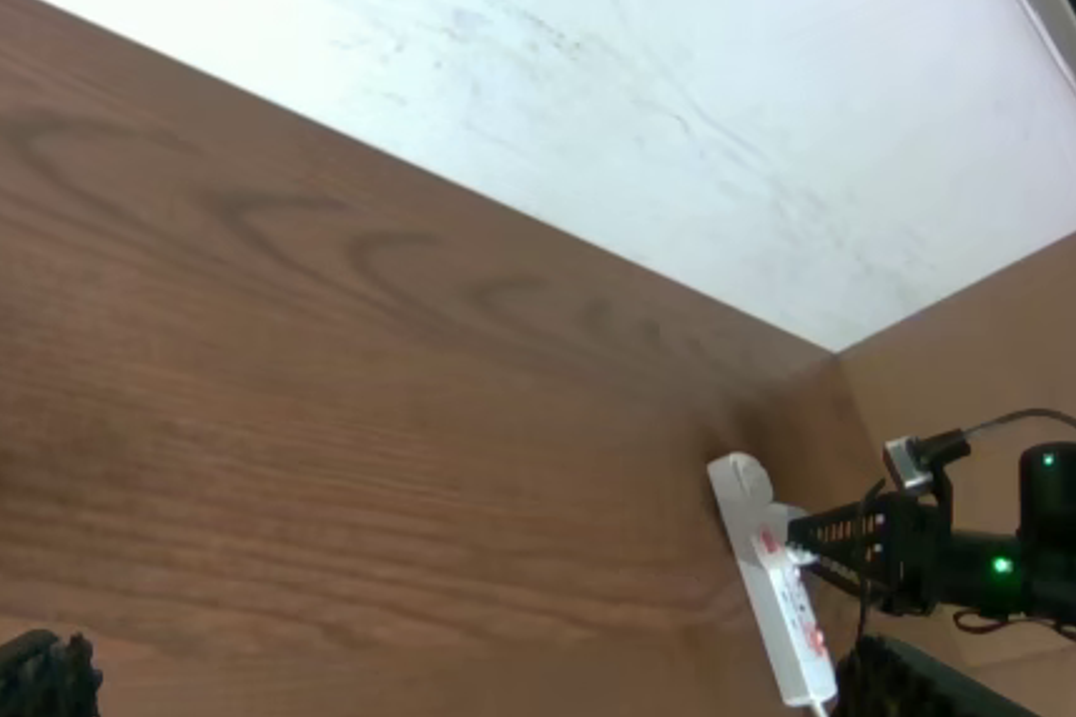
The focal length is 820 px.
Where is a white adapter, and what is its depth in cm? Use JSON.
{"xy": [756, 517], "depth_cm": 67.1}
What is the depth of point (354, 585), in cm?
41.3
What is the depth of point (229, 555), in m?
0.374
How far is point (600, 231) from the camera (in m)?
0.747
